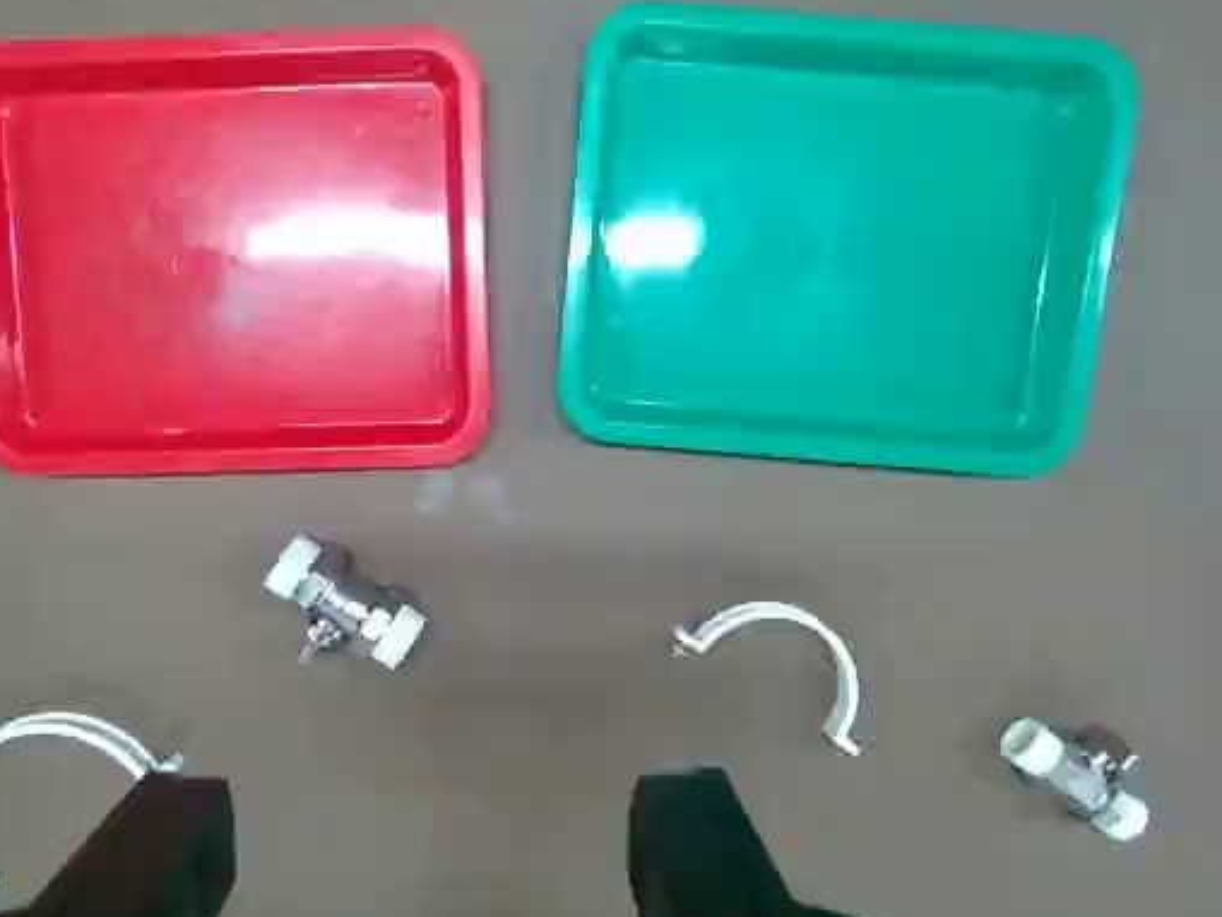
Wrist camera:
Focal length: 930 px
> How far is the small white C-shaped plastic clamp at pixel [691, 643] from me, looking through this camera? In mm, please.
approximately 619mm
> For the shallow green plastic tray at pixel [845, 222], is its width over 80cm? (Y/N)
N
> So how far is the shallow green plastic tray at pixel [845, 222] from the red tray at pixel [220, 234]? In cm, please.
approximately 40.0cm
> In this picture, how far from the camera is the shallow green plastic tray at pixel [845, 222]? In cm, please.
approximately 58.9cm
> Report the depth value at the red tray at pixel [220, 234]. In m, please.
approximately 0.598m
